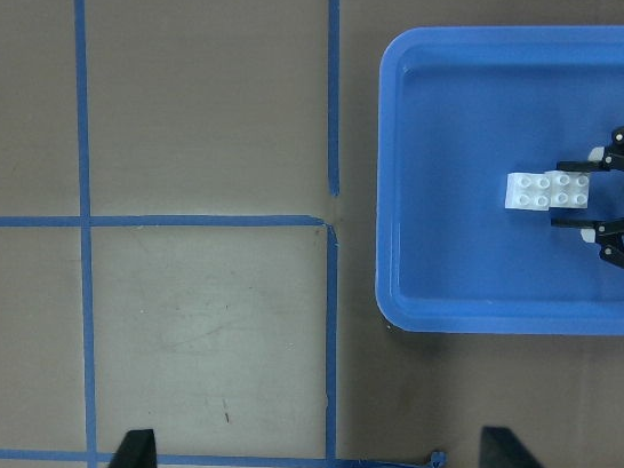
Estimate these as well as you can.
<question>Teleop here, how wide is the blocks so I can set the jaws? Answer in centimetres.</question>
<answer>3.3</answer>
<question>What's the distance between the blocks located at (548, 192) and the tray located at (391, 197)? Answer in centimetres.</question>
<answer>14.0</answer>
